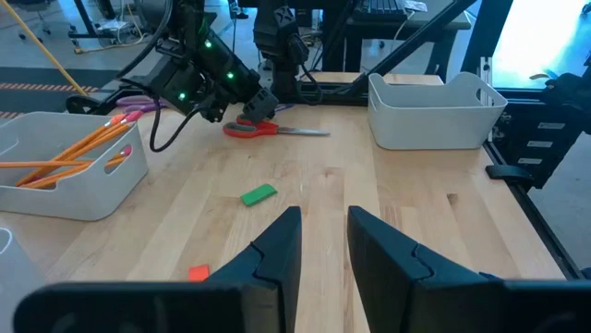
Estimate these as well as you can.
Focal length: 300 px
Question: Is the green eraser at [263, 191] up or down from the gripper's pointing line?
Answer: down

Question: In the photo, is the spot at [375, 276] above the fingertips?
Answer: nope

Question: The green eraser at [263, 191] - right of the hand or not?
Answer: nope

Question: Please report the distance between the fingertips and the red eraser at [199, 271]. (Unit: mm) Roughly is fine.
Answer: 261 mm

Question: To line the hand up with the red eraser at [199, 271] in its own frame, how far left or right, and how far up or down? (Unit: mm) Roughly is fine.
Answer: left by 117 mm, down by 160 mm

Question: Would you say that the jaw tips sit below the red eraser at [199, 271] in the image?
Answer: nope

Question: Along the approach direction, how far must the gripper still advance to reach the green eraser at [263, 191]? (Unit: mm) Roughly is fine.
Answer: 288 mm

